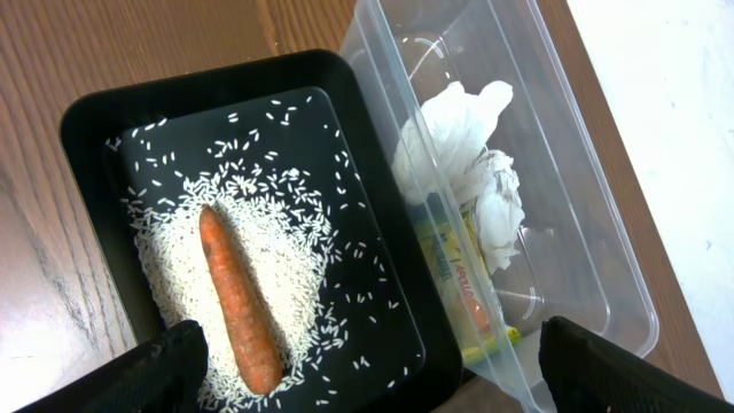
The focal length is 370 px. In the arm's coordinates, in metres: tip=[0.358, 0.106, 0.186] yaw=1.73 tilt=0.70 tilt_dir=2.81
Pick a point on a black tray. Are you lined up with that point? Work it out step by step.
Black tray: at (408, 340)
Spot straight below the gripper: (271, 288)
Gap right in the image: about 0.111 m
Gap up in the image: about -0.043 m
Image right, in the arm's axes = (cos(yaw), sin(yaw)) = (cos(1.73), sin(1.73)) = (-0.159, 0.987)
Image up, in the arm's axes = (-sin(yaw), cos(yaw)) = (-0.987, -0.159)
Move = gap right * image right + gap up * image up = 0.111 * (-0.159, 0.987) + (-0.043) * (-0.987, -0.159) = (0.025, 0.116) m
Target = tip + move = (0.358, 0.106) + (0.025, 0.116) = (0.383, 0.222) m
Distance to move = sqrt(0.025^2 + 0.116^2) = 0.119 m
Lined up (within 0.02 m)? 0.119 >= 0.02, so no
